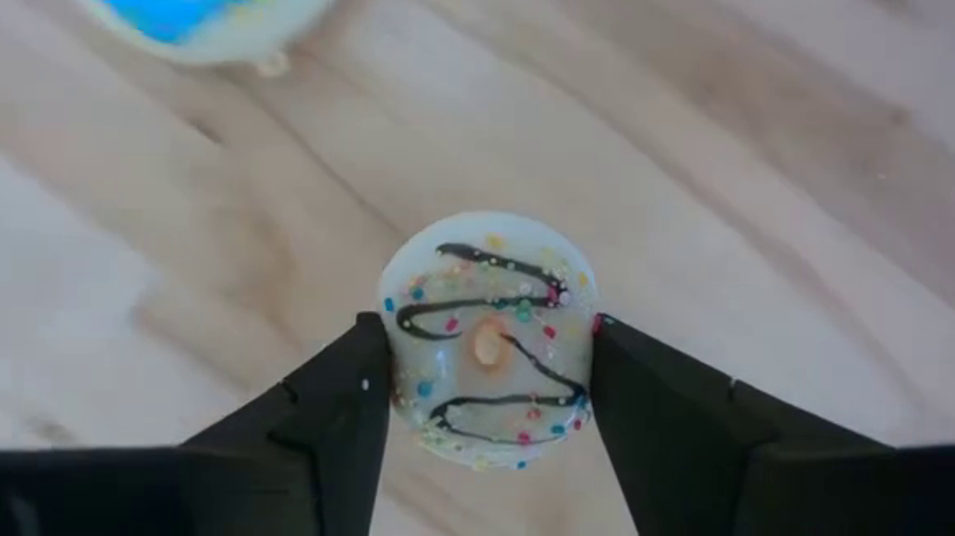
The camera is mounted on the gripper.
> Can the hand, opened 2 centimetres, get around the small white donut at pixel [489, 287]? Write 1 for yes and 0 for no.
0
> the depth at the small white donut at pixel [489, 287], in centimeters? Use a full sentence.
The camera sees the small white donut at pixel [489, 287] at a depth of 9.6 centimetres.
